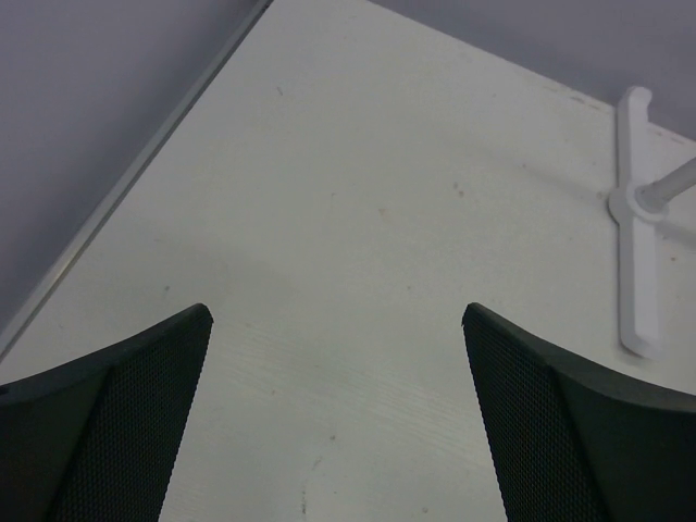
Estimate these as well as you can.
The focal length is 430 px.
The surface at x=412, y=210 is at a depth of 17.7 inches.
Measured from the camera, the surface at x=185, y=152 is 17.0 inches away.
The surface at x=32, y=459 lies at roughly 2.7 inches from the camera.
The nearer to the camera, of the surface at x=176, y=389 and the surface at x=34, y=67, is the surface at x=176, y=389.
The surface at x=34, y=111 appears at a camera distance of 12.7 inches.
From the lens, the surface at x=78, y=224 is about 15.5 inches away.
